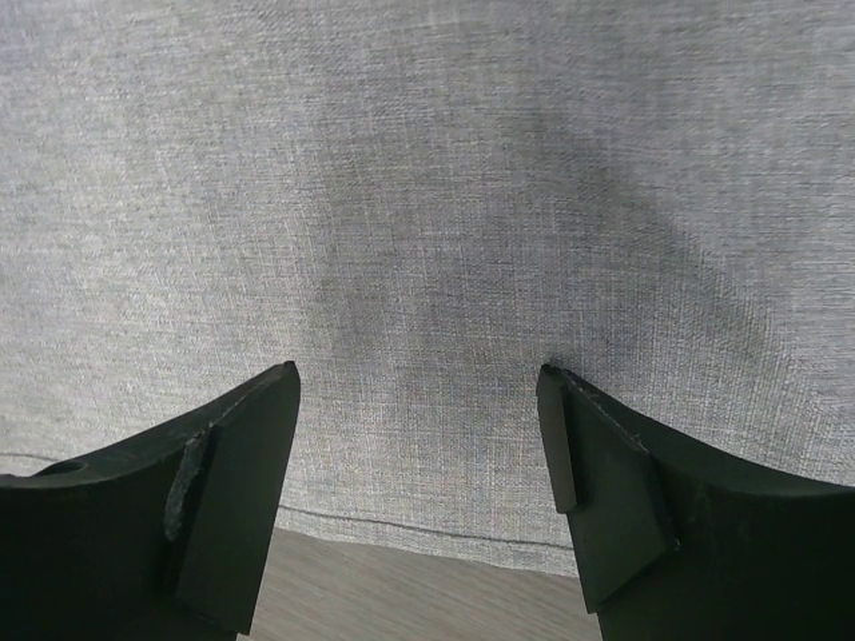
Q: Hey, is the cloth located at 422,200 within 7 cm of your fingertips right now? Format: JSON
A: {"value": true}
